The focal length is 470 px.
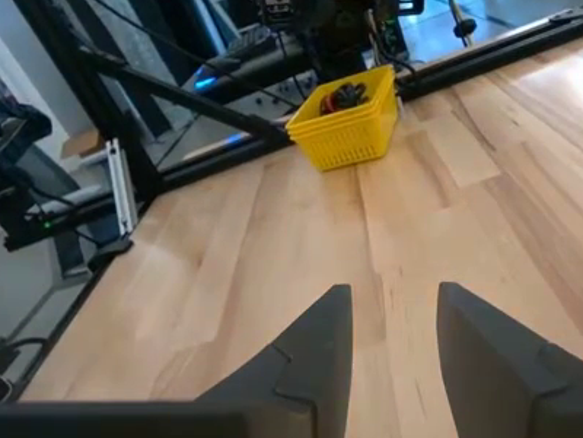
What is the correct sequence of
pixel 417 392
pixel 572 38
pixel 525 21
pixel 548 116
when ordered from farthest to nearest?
pixel 525 21, pixel 572 38, pixel 548 116, pixel 417 392

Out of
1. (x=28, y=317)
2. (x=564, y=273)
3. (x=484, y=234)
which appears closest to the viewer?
(x=564, y=273)

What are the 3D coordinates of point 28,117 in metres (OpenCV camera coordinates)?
(-0.410, -0.160, 0.801)

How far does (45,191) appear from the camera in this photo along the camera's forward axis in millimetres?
856

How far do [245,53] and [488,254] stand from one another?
1.06m

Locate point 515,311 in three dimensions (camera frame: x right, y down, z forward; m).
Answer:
(0.139, 0.058, 0.277)

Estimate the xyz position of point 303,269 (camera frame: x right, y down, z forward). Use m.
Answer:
(0.013, 0.045, 0.423)

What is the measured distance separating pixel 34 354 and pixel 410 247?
0.38 meters

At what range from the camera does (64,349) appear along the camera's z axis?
1.586ft

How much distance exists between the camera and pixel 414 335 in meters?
0.30

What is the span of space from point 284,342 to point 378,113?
0.48m

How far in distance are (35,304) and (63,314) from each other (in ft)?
0.27

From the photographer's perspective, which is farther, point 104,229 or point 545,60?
point 104,229

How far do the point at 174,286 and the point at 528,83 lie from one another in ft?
1.61

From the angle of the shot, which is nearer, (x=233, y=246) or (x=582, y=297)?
(x=582, y=297)

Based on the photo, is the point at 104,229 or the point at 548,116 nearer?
the point at 548,116

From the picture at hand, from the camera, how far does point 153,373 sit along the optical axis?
389mm

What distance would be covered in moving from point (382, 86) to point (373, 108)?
2.56 inches

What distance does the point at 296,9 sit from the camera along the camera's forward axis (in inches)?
19.91

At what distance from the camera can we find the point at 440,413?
0.798 feet

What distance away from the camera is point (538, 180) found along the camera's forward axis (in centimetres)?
38.2

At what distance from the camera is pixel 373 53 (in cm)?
69.3

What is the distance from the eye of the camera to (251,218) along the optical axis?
56.8cm
